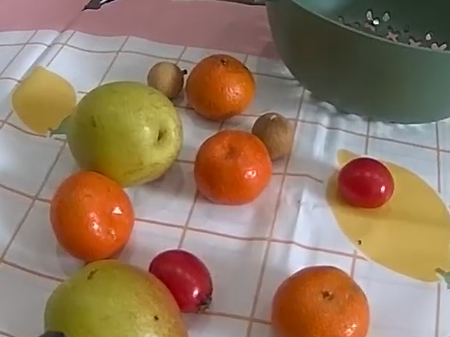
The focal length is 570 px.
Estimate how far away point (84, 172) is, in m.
0.296
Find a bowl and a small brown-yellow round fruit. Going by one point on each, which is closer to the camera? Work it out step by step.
Bowl: pixel (389, 17), depth ≈ 46.2 cm
Small brown-yellow round fruit: pixel (272, 127), depth ≈ 33.8 cm
Depths: 33.8 < 46.2
Closer: small brown-yellow round fruit
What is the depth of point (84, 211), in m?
0.282
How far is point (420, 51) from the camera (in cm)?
29.6
